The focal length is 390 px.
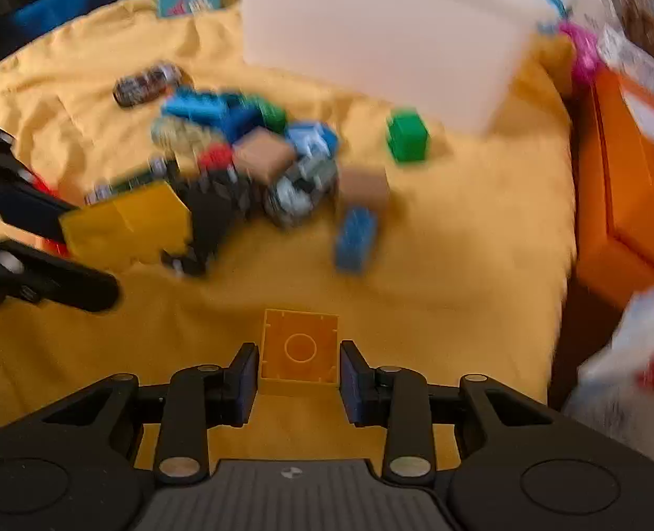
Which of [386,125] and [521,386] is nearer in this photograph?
[521,386]

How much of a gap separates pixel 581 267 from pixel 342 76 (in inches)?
9.31

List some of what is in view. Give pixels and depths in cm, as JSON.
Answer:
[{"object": "white bin", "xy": [381, 23], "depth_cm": 24.6}]

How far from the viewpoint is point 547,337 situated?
0.642ft

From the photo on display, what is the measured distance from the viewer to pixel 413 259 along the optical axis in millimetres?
217

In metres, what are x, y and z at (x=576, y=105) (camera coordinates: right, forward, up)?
(0.315, 0.388, 0.198)

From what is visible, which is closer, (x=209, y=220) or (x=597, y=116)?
(x=209, y=220)

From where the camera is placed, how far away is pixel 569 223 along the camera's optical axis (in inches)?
9.84

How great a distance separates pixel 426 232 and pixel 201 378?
0.573 ft

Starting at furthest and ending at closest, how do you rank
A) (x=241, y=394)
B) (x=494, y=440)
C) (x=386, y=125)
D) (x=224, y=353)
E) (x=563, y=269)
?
(x=386, y=125) → (x=563, y=269) → (x=224, y=353) → (x=241, y=394) → (x=494, y=440)

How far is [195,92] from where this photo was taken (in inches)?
10.05

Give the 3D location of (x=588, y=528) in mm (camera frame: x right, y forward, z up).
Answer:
(40, 39, -39)

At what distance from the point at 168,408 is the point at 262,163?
6.61 inches

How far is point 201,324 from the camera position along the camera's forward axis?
0.181 m

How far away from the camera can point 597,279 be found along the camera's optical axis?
23.5cm

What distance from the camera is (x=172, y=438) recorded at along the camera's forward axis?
2.46 inches

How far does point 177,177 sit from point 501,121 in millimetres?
277

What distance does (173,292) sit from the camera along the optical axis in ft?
0.617
